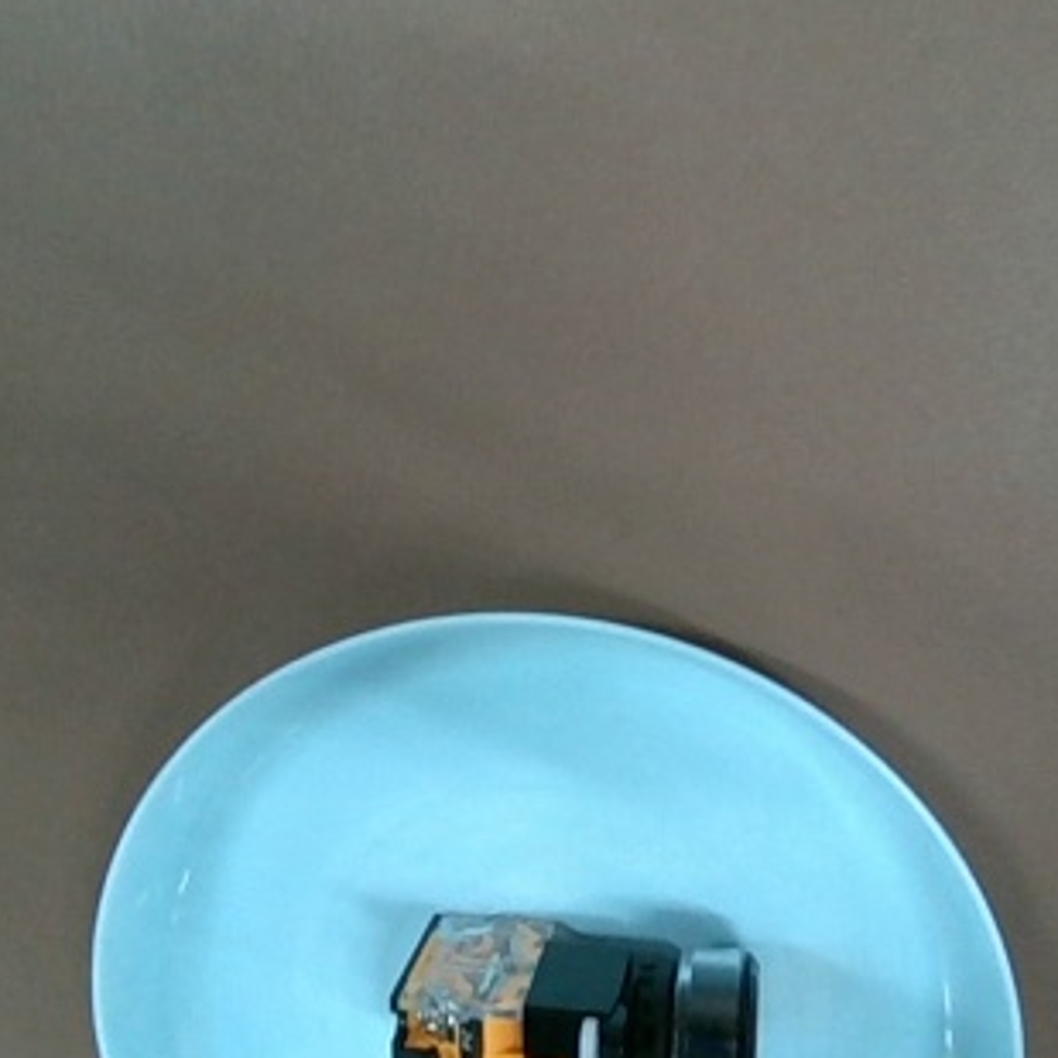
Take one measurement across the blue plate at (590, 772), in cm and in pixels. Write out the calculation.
Actual size ~ 18.3 cm
Edges: (98, 1025), (1008, 973)
Size in the image = sqrt((1008 - 98)**2 + (1025 - 973)**2) = 911 px
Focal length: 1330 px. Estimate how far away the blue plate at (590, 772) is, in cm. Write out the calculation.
Distance = focal length * actual size / size in the image = 1330 * 18.3 / 911 = 26.7 cm
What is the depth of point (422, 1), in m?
0.225
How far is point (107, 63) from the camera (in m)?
0.236
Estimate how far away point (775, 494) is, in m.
0.241
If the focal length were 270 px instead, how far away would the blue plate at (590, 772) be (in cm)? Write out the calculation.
Distance = focal length * actual size / size in the image = 270 * 18.3 / 911 = 5.4 cm
